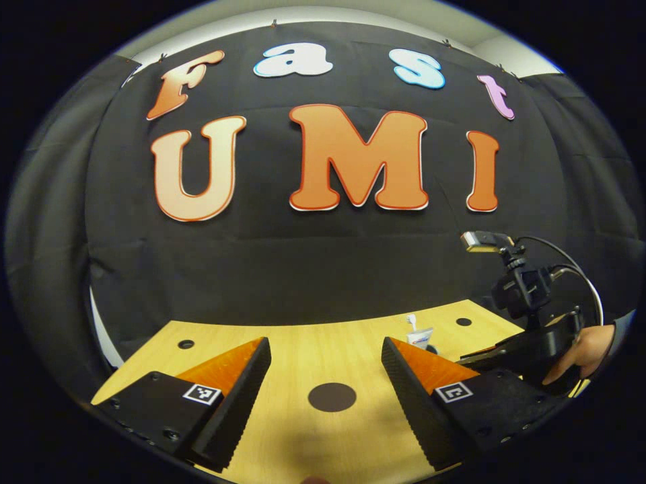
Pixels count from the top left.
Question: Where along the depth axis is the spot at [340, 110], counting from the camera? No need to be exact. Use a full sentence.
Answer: The spot at [340, 110] has a depth from the camera of 20 inches.

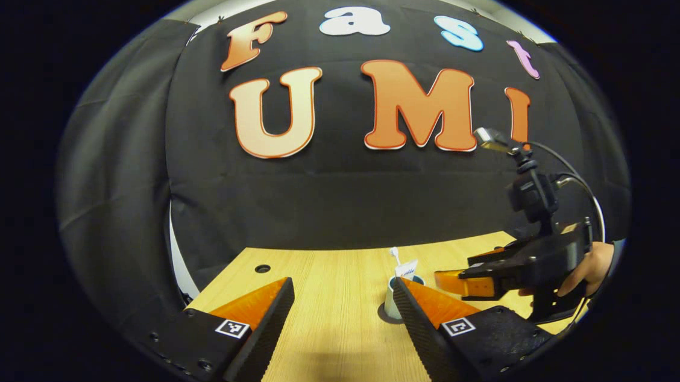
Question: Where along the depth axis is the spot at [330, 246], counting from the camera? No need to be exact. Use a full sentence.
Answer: The spot at [330, 246] has a depth from the camera of 28 inches.

